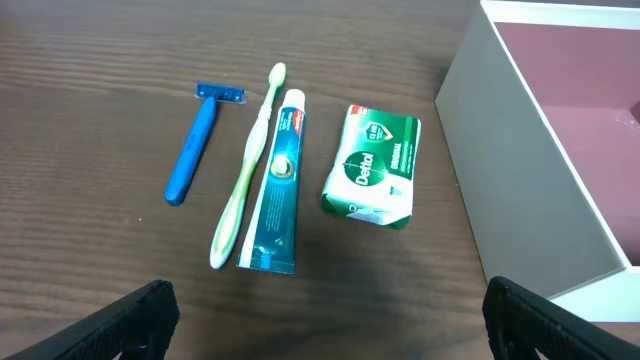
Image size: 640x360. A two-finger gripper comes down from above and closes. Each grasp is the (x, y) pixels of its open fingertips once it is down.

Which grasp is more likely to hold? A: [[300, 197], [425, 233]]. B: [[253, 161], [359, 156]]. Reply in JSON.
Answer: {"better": "A", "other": "finger_hits_object"}

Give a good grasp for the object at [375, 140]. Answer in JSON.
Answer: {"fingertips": [[320, 169], [418, 191]]}

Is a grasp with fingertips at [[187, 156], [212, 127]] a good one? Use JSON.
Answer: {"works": false, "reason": "too_narrow"}

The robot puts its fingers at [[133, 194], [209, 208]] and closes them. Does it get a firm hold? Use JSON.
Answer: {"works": false, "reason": "off_balance"}

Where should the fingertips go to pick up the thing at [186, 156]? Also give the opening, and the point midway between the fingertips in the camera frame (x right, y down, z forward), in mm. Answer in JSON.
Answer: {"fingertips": [[174, 147], [218, 153]], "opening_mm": 34, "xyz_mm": [-95, -23, 244]}

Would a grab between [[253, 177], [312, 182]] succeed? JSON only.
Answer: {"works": true}

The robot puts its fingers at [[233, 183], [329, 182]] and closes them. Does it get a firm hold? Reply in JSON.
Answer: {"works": false, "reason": "blocked"}

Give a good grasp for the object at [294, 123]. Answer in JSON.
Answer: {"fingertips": [[251, 172], [315, 174]]}

